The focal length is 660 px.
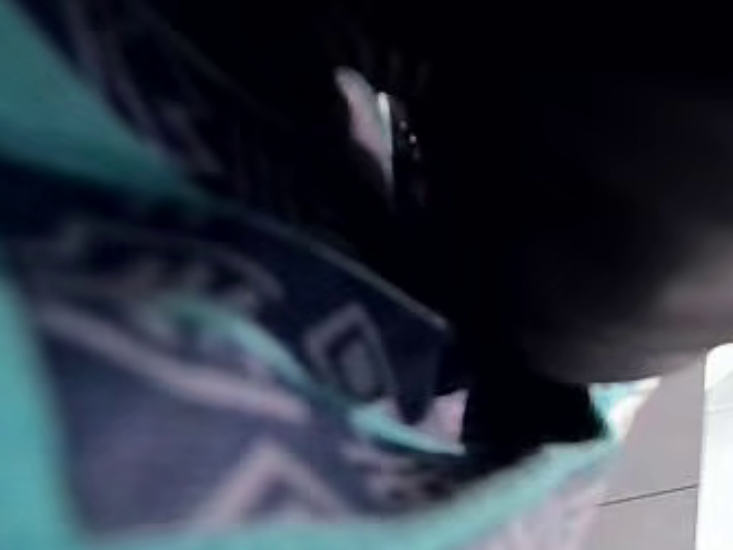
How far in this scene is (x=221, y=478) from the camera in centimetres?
5.8

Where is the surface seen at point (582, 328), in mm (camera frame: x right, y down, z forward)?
(23, 6, 70)

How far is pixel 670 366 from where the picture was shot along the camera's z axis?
0.233 feet

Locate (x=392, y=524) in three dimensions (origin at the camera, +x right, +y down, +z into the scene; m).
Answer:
(0.003, 0.025, 0.064)

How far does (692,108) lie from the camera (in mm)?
52

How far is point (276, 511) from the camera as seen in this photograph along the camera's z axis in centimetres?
5.9

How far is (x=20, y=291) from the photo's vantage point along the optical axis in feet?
0.176

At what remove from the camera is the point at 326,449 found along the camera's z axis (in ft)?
0.210

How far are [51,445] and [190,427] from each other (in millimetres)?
11

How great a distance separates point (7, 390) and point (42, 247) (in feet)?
0.039

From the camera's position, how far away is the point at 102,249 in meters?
0.058

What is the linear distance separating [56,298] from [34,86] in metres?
0.018

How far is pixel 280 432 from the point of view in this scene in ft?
0.201

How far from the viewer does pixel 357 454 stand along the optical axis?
6.6 centimetres

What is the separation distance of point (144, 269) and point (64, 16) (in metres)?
0.022

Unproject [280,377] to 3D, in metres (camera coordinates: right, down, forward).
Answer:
(-0.008, 0.010, 0.063)
